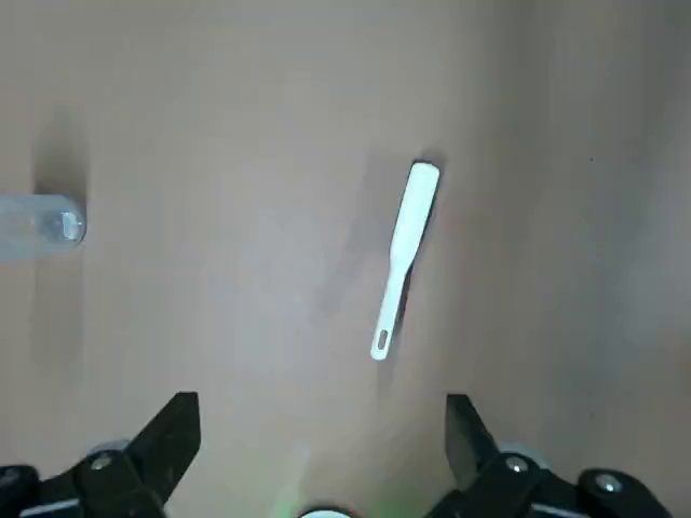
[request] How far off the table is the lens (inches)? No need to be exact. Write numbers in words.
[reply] twenty-five inches
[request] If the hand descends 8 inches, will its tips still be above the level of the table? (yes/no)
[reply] yes
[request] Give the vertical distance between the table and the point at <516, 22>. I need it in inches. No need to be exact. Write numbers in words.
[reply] zero inches
